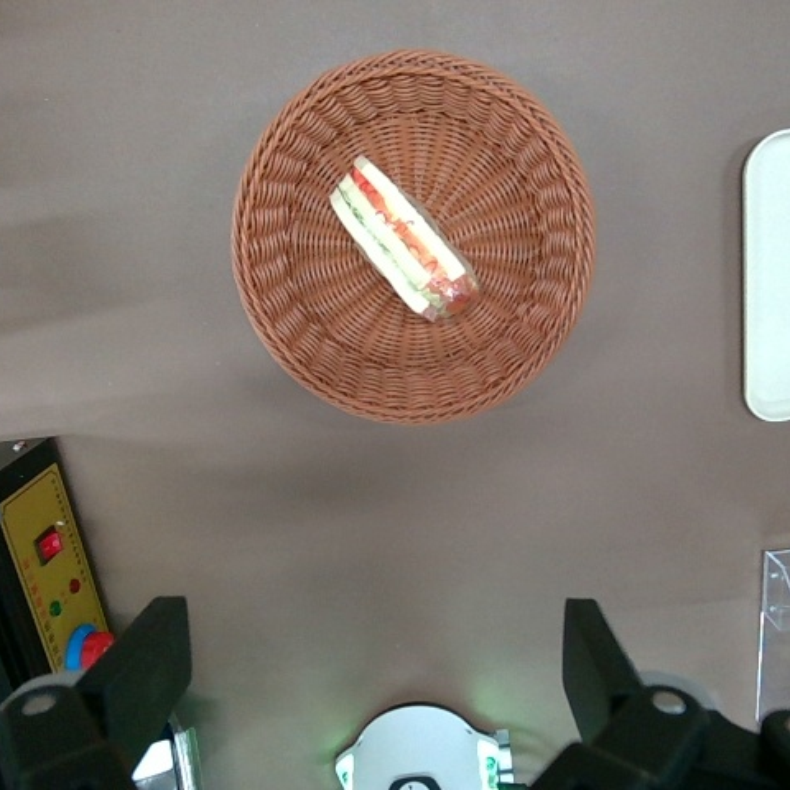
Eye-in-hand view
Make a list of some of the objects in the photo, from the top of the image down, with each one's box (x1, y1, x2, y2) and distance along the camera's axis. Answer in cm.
1. brown wicker basket: [232, 51, 594, 423], 53.4 cm
2. wrapped sandwich: [331, 156, 479, 321], 47.1 cm

